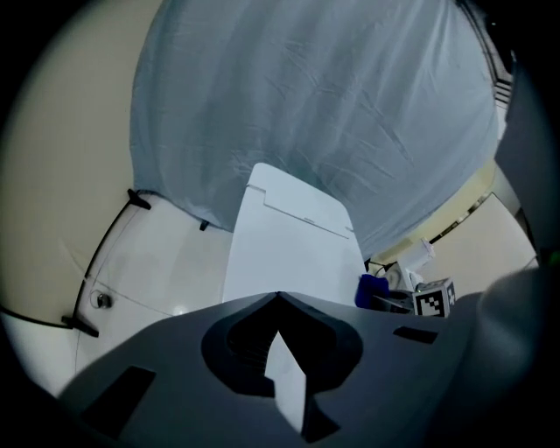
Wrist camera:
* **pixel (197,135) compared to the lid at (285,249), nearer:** lid at (285,249)
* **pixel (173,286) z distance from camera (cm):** 46
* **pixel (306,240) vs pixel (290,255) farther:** pixel (306,240)
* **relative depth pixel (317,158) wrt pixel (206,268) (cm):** -11
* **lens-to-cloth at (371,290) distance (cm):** 27
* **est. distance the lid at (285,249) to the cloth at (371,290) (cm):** 24
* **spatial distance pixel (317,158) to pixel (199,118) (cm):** 48
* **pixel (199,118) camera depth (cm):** 38
